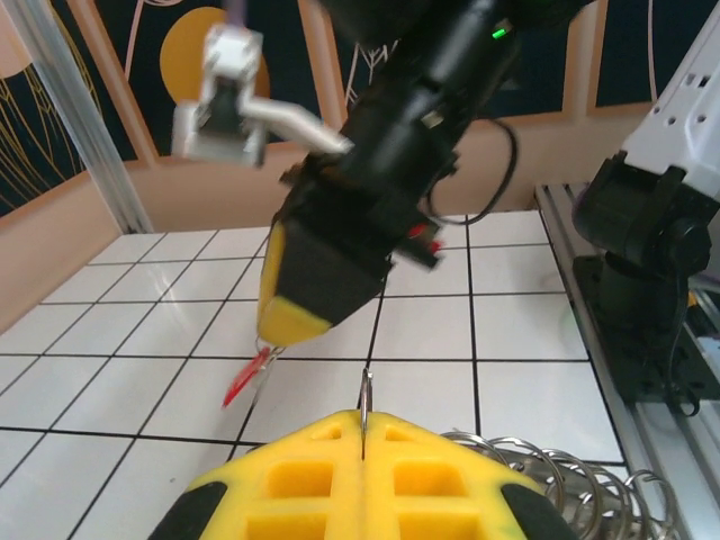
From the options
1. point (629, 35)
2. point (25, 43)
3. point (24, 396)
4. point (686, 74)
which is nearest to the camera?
point (686, 74)

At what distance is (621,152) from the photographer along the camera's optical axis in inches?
13.92

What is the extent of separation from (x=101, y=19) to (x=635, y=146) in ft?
2.43

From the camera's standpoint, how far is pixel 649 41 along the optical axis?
1.816ft

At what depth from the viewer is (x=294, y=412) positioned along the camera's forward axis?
394 millimetres

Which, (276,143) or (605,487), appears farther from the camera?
(276,143)

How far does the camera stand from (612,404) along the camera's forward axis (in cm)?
34.8

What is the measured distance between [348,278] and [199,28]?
0.60 metres

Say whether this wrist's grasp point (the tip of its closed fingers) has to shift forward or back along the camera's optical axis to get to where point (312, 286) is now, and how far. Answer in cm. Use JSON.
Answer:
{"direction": "forward", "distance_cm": 12.2}

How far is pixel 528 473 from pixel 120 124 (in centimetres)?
79.5

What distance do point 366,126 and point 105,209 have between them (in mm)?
753

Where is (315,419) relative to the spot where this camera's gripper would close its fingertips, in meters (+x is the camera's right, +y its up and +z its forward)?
(-0.038, -0.093, 0.291)

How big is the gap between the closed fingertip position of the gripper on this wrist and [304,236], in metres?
0.13

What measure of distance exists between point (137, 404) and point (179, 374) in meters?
0.05

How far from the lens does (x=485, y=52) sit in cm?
21.4

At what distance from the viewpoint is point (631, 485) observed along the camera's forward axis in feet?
0.97

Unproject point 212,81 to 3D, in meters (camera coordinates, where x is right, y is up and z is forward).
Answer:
(-0.060, 0.079, 0.183)

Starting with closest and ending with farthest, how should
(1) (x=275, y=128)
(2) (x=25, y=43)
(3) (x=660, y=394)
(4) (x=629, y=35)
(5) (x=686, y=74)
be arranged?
(1) (x=275, y=128)
(5) (x=686, y=74)
(3) (x=660, y=394)
(4) (x=629, y=35)
(2) (x=25, y=43)

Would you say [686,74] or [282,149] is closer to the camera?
[686,74]

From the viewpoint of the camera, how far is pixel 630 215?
0.33m

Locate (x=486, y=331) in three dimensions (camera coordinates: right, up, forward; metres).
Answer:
(0.127, -0.058, 0.439)

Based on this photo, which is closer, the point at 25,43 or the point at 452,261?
the point at 452,261

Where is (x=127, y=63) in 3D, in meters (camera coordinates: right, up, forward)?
(-0.363, 0.330, 0.696)

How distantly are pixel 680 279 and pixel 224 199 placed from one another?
681mm

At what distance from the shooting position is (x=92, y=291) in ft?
2.07

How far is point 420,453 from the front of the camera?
0.07 meters

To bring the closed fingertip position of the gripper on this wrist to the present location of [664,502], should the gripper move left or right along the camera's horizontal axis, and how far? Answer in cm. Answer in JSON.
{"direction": "right", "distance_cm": 19.7}
